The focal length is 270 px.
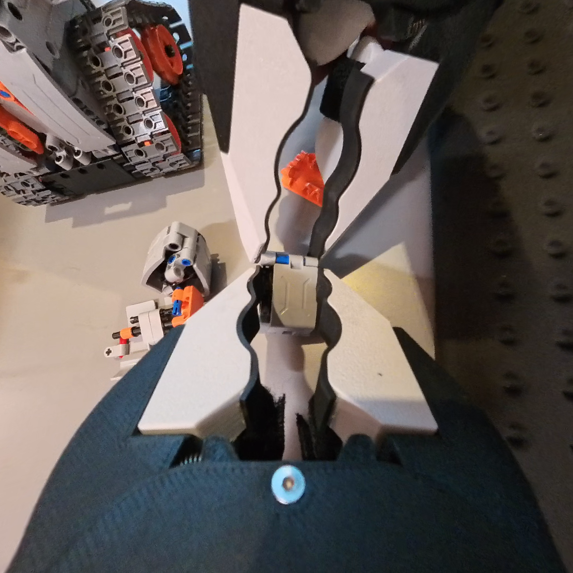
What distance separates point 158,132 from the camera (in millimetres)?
184

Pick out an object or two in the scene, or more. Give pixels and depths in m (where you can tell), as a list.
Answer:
- large tracked model (83, 106)
- blue pin (282, 259): 0.145 m
- desk (55, 288): 0.228 m

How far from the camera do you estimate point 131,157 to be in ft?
0.64

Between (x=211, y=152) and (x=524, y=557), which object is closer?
(x=524, y=557)

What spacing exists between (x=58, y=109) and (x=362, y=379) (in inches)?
8.15

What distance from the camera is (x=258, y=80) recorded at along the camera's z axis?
90 millimetres

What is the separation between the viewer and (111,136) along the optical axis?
0.18 m

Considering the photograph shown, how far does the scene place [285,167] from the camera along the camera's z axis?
8.00 inches

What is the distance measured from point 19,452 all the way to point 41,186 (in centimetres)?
19.8

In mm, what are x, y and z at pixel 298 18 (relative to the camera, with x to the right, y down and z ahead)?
(4, -90, 96)

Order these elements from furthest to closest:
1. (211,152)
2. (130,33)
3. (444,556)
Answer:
(211,152)
(130,33)
(444,556)

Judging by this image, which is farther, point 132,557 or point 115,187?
point 115,187

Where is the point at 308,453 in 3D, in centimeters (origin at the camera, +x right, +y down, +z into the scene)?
(1.3, 9.6, 15.2)

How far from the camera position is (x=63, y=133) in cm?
16.8

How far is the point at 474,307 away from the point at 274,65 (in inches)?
5.33

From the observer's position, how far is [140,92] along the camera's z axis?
0.567ft

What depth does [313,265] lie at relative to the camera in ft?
0.48
